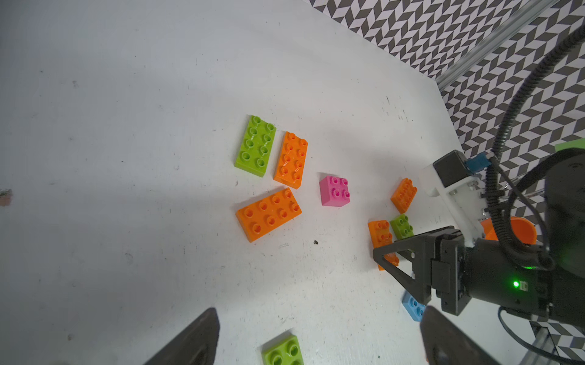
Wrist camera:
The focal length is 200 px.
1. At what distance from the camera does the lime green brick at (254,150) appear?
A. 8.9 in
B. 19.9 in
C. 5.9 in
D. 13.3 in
A
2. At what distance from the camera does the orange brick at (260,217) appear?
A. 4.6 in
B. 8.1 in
B
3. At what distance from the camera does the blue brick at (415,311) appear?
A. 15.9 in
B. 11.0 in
B
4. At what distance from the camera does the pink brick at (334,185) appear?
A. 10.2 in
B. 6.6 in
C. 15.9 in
A
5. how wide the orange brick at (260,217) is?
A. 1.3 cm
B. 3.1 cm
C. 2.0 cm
B
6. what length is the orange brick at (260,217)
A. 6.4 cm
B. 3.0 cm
A
